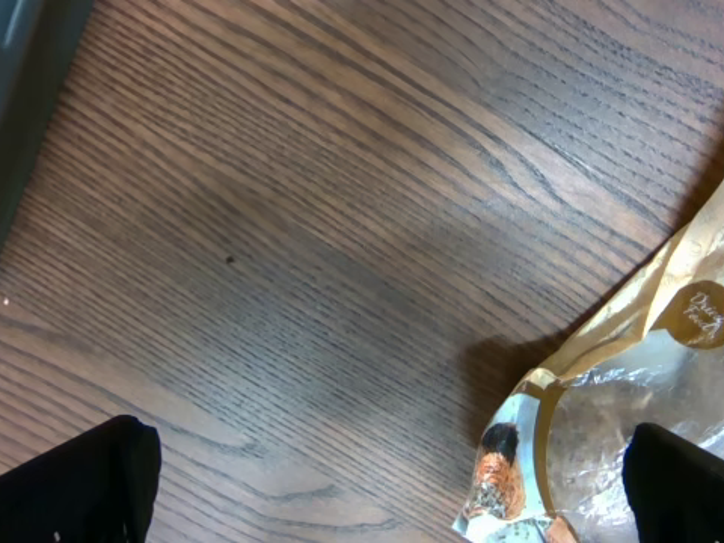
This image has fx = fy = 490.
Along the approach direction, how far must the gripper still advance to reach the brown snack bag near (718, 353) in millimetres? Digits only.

61

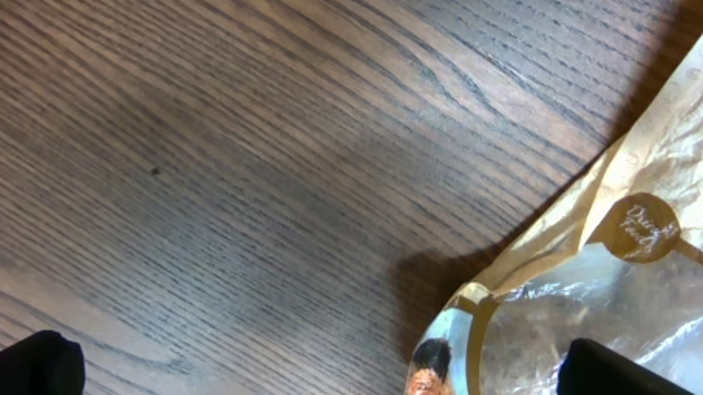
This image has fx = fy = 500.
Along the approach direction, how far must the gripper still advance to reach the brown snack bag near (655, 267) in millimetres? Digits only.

61

